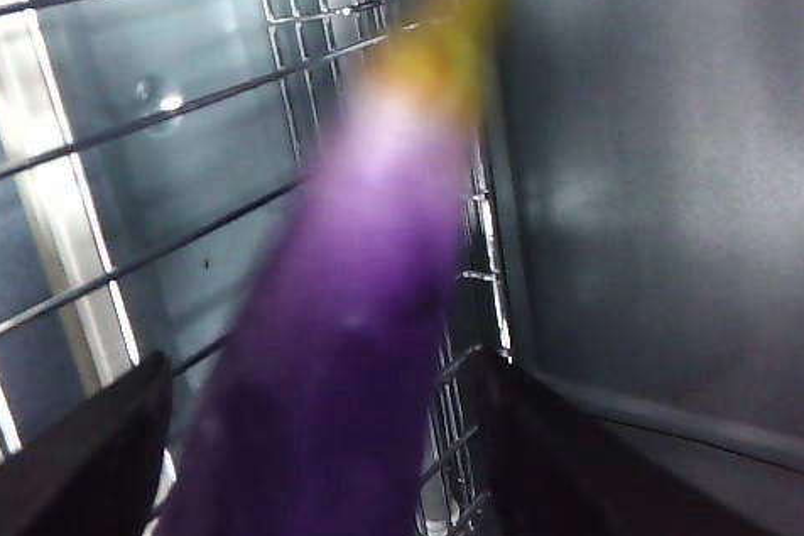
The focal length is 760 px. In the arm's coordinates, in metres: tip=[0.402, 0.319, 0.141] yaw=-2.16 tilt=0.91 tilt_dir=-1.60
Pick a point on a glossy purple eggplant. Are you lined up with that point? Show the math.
Glossy purple eggplant: pixel (333, 381)
Spot straight below the gripper: (326, 375)
Error right in the picture ≈ 0.000 m
Error up in the picture ≈ -0.001 m
Picture right, in the arm's axes = (cos(yaw), sin(yaw)) = (cos(-2.16), sin(-2.16)) = (-0.556, -0.831)
Picture up, in the arm's axes = (-sin(yaw), cos(yaw)) = (0.831, -0.556)
Move = error right × picture right + error up × picture up = 0.000 × (-0.556, -0.831) + (-0.001) × (0.831, -0.556) = (-0.001, 0.001) m
Goal = tip + move = (0.402, 0.319) + (-0.001, 0.001) = (0.401, 0.320) m
Length of the move = √((-0.001)² + 0.001²) = 0.001 m
Lined up (within 0.02 m)? 0.001 < 0.02, so yes
